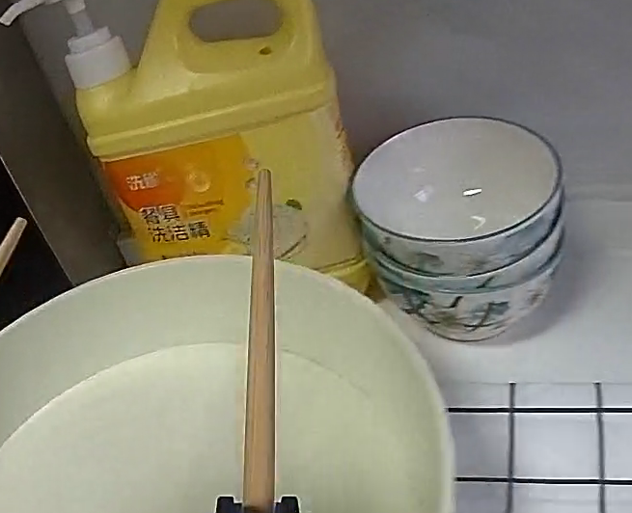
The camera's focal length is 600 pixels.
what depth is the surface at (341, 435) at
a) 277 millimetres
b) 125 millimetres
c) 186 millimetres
a
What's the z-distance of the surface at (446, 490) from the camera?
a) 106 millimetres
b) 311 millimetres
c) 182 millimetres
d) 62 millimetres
c
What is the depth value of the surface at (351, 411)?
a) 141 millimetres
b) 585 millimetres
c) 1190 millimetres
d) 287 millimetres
d
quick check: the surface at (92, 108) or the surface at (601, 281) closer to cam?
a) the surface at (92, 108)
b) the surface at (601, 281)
a
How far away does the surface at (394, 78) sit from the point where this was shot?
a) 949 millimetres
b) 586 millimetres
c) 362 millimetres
c
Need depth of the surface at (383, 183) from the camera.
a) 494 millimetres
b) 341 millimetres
b
